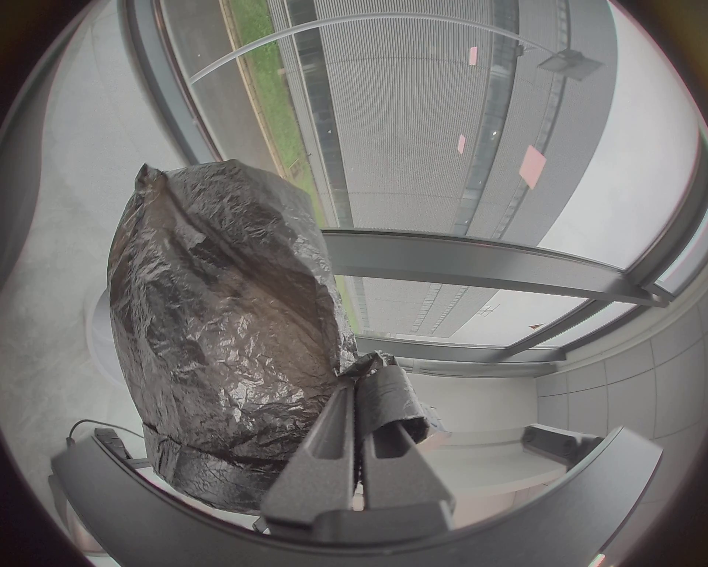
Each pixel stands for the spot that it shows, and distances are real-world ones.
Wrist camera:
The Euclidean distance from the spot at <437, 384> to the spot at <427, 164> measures 230 cm.
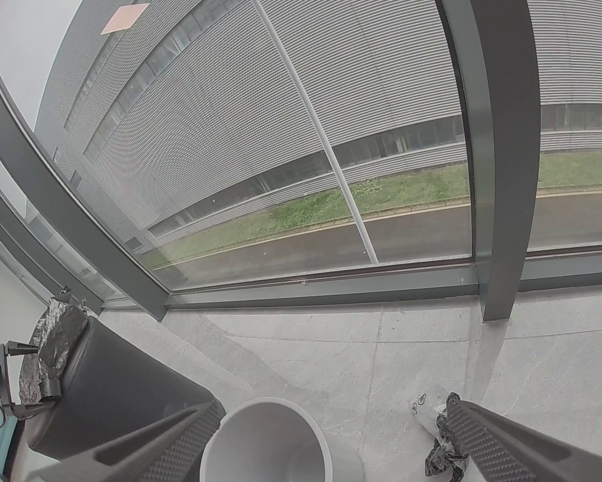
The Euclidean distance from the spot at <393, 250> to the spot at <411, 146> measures 28 cm.
